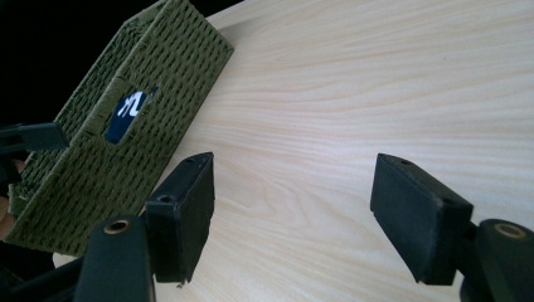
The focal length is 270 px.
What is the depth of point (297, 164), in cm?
25.3
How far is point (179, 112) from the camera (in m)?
0.413
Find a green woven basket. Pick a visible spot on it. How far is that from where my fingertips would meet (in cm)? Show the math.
Where the fingertips would meet: pixel (288, 166), depth ≈ 11.2 cm
Green woven basket: pixel (87, 183), depth ≈ 34.5 cm
Ahead = object depth − fingertip depth = 34.5 − 11.2 = 23.3 cm
Right of the fingertips ≈ -23.6 cm
Down from the fingertips ≈ 3.4 cm
Distance = √(ahead² + right² + down²) = √(23.3² + (-23.6)² + 3.4²) = 33.3 cm
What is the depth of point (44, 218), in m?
0.321
